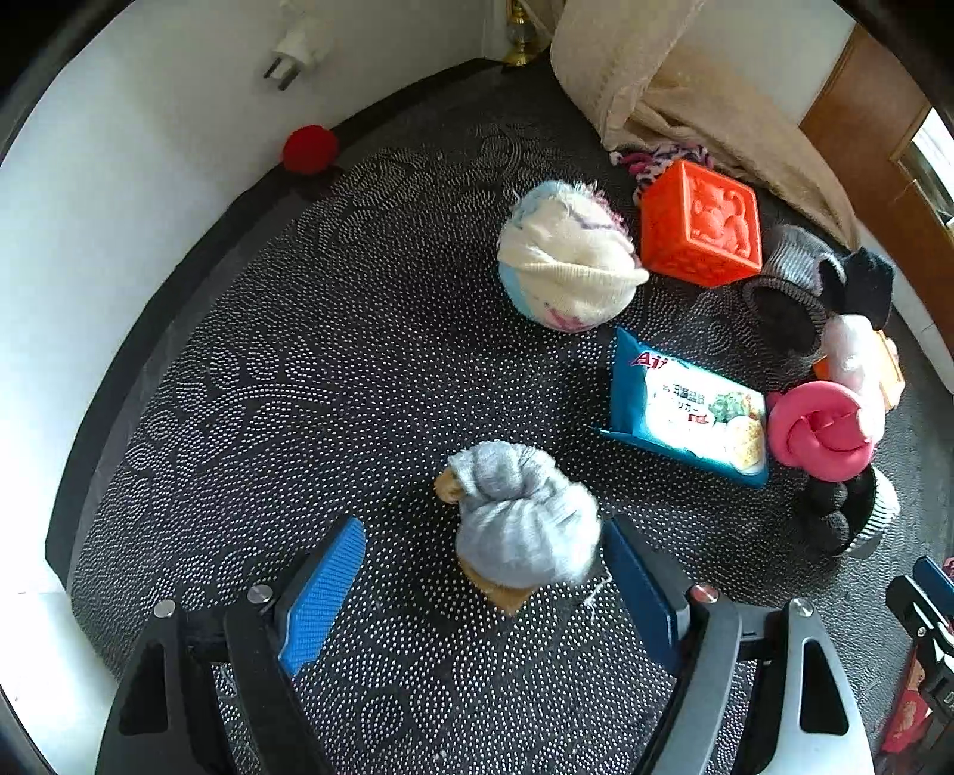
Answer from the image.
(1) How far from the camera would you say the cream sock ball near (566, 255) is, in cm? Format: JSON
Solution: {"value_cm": 13.1}
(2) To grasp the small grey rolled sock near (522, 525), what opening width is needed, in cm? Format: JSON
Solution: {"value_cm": 4.5}
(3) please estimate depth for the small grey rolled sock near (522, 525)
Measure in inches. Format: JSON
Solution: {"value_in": 4.2}
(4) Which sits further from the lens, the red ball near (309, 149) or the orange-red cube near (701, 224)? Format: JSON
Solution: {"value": "red ball"}
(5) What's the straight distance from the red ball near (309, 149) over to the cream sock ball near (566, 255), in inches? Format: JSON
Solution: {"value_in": 7.6}
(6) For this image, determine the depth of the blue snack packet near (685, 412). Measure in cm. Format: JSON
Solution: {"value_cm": 13.1}
